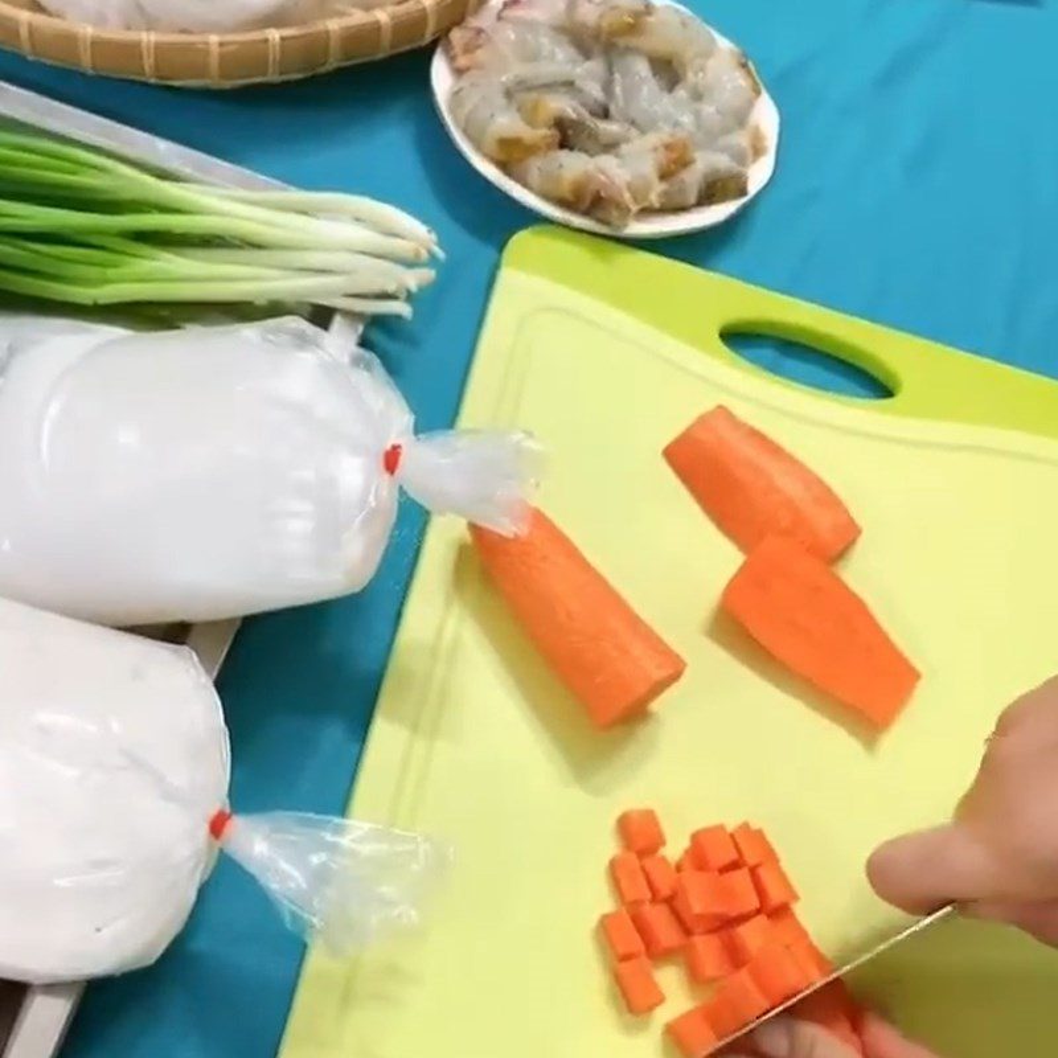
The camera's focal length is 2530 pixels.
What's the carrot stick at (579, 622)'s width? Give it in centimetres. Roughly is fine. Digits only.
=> 4
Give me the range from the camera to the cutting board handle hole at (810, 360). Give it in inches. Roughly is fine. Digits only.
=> 47
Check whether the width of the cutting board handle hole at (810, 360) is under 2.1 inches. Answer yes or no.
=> yes
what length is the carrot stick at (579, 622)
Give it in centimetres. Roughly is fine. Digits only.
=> 10
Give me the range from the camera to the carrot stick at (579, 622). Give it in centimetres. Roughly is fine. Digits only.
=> 104
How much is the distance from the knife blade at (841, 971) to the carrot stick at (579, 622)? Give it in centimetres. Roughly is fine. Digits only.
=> 18
